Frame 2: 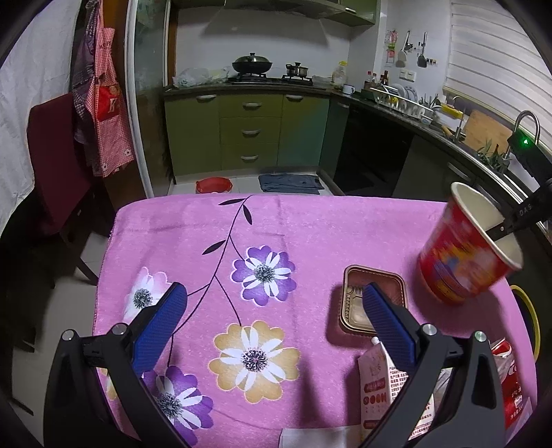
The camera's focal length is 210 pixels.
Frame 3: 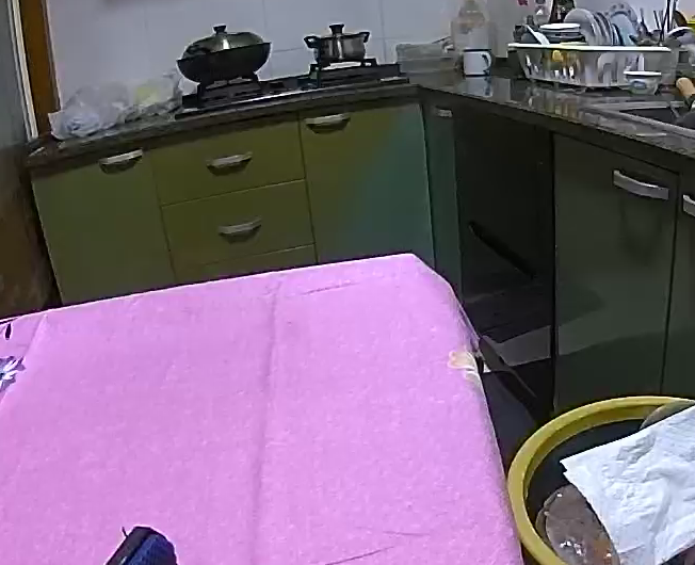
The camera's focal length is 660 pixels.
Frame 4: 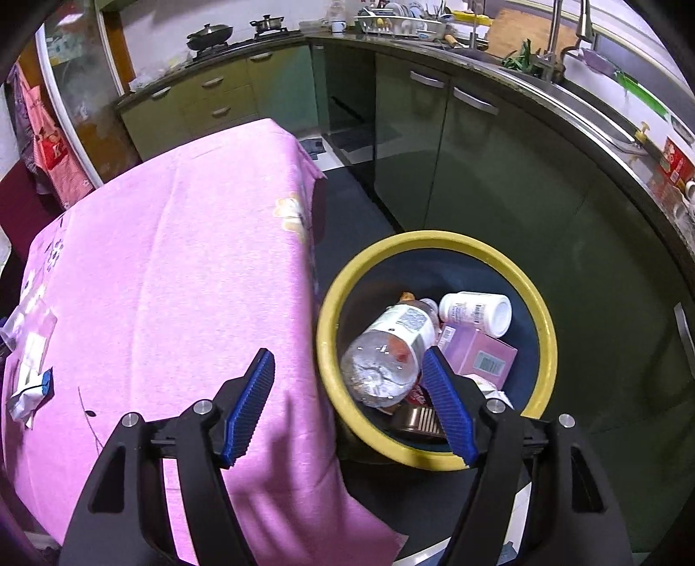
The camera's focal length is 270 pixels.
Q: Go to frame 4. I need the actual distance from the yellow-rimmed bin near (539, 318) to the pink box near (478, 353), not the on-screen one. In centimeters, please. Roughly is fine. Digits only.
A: 8
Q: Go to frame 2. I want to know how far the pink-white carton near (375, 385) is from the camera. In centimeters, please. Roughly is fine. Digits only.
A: 11
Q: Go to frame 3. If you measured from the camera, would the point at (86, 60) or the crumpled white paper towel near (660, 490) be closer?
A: crumpled white paper towel near (660, 490)
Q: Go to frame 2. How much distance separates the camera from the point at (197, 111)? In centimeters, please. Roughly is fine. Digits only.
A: 129
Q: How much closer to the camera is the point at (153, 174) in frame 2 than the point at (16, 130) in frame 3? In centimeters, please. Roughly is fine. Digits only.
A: 82
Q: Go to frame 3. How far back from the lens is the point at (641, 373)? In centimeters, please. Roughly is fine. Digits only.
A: 105
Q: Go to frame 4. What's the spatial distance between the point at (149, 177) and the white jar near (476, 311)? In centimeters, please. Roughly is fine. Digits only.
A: 46
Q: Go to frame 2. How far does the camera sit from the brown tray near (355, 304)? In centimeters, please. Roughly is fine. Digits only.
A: 19
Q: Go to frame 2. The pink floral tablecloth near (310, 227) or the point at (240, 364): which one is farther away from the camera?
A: pink floral tablecloth near (310, 227)
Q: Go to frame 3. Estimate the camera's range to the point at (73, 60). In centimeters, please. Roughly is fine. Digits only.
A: 230
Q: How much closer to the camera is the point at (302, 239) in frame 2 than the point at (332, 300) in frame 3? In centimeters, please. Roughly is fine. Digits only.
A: 38
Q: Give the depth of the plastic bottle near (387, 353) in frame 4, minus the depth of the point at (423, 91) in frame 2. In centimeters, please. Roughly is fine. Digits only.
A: -87
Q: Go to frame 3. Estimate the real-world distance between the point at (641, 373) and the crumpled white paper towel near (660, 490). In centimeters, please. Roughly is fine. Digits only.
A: 73
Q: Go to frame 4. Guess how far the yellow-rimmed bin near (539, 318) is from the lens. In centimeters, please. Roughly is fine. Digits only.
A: 22
